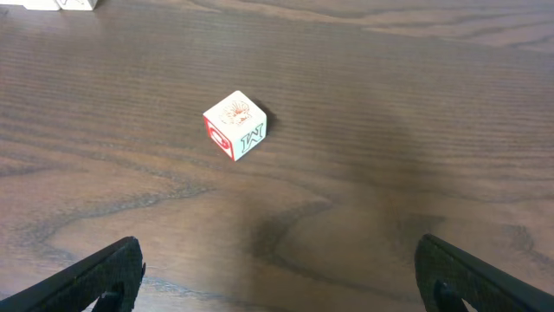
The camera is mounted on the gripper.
### Is the closest approach of the TCP's axis to the block at 235,120 within 50 mm?
Yep.

### If the hand keeps moving straight where it points, how far until the fingertips are level with the block at 235,120?
102 mm.

